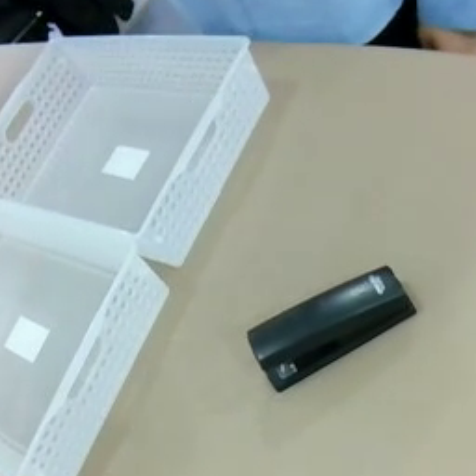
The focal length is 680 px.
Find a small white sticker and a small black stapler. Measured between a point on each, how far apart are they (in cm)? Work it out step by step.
Small white sticker: at (125, 162), depth ≈ 68.1 cm
Small black stapler: at (307, 337), depth ≈ 45.8 cm
Offset in the image plane ≈ 23.7 cm
Depth offset = 68.1 - 45.8 = 22.3 cm
Total distance = √(offset in the image plane² + depth offset²) = √(23.7² + 22.3²) = 32.5 cm
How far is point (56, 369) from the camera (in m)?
0.614
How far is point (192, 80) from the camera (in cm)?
65.1
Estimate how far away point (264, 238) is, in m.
0.560
